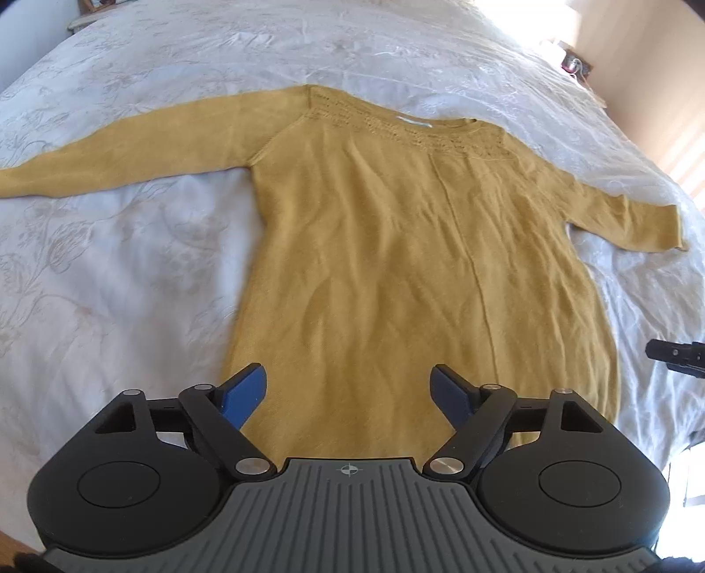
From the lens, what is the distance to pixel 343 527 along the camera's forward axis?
0.146 feet

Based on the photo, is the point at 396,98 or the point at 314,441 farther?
the point at 396,98

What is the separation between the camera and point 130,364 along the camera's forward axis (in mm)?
197

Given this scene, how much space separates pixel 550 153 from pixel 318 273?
1.694 ft

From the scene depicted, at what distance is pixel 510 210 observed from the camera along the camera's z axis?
1.187 ft

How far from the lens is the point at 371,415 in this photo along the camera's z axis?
0.22 metres

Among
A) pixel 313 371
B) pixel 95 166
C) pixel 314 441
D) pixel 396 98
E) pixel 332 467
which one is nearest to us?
pixel 332 467

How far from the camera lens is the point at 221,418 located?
0.255ft

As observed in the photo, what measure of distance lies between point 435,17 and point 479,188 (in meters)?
1.08

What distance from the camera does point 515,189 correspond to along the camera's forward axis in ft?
1.28

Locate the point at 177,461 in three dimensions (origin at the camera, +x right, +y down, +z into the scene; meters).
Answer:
(-0.037, 0.037, 0.057)

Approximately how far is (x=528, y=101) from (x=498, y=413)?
822 millimetres

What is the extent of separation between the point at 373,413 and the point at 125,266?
235mm

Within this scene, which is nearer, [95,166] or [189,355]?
[189,355]

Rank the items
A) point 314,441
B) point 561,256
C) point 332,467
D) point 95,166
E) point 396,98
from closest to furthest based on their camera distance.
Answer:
point 332,467 → point 314,441 → point 95,166 → point 561,256 → point 396,98

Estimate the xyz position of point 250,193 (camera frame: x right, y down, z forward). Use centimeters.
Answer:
(-9.5, -9.6, 29.6)

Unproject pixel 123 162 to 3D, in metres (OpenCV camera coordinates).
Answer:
(-0.247, -0.142, 0.274)

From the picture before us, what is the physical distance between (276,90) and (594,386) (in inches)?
20.90

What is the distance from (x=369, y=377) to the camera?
231 mm

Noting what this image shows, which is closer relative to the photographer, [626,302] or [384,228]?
[384,228]

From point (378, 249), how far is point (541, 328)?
7.03 inches

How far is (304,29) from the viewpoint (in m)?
0.55

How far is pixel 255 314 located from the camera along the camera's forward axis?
9.05 inches
